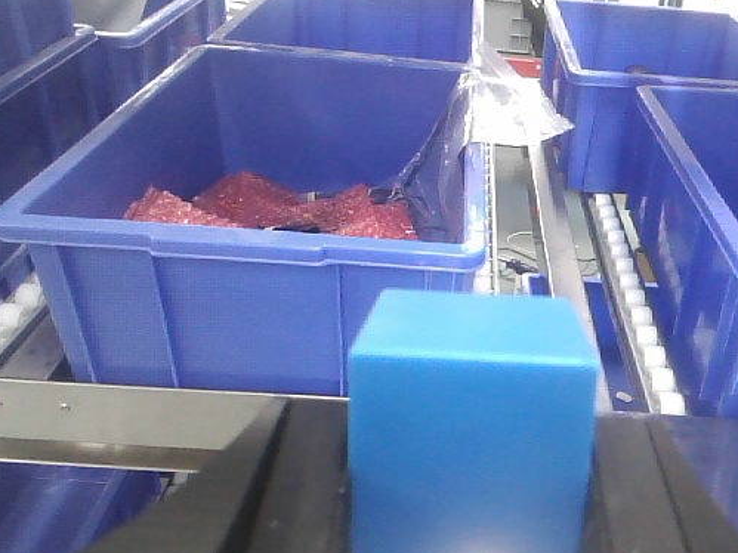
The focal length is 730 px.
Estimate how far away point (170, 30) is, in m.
1.016
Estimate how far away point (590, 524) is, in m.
0.099
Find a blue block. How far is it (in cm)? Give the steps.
Position in the image: (474, 388)
Opposite edges: (351, 430), (592, 438)
Size in the image = sqrt((592 - 351)^2 + (438 - 430)^2) = 241 px
Physical size: about 3.3 cm
Distance = focal length * physical size / size in the image = 730 * 3.3 / 241 = 10.0 cm
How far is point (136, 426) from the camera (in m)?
0.621
